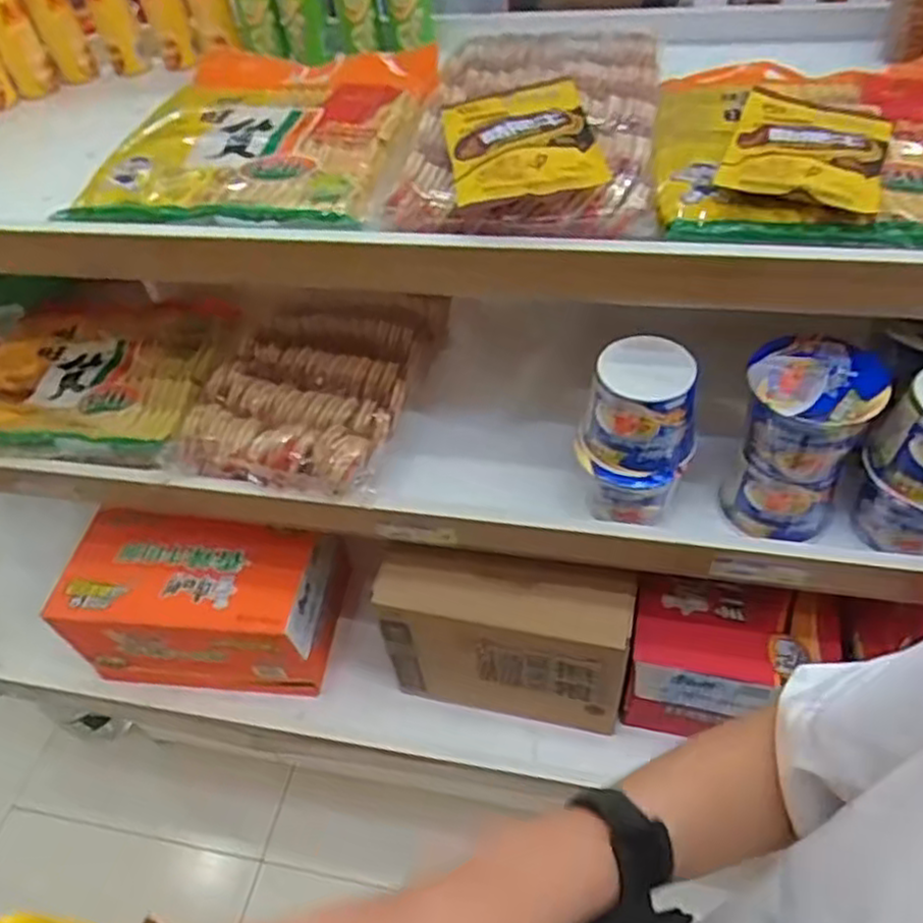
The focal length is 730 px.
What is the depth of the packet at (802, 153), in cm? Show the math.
Opposite edges: (729, 142), (883, 175)
Actual size: about 16.9 cm
Size in pixels = sqrt((883 - 729)^2 + (175 - 142)^2) = 157 px
Distance from the camera = focal length * actual size / size in pixels = 730 * 16.9 / 157 = 78.6 cm
